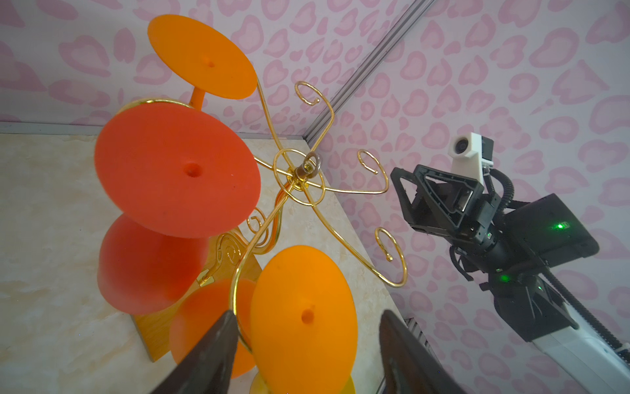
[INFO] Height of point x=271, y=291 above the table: 13.1 in.
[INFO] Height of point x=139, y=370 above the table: 0.0 in.
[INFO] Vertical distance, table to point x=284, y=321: 13.0 in.
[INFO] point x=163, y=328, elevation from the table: 0.8 in.
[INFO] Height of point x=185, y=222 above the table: 13.4 in.
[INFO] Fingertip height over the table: 14.0 in.
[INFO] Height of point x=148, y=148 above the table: 13.4 in.
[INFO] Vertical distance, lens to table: 17.4 in.
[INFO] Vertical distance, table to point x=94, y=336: 0.0 in.
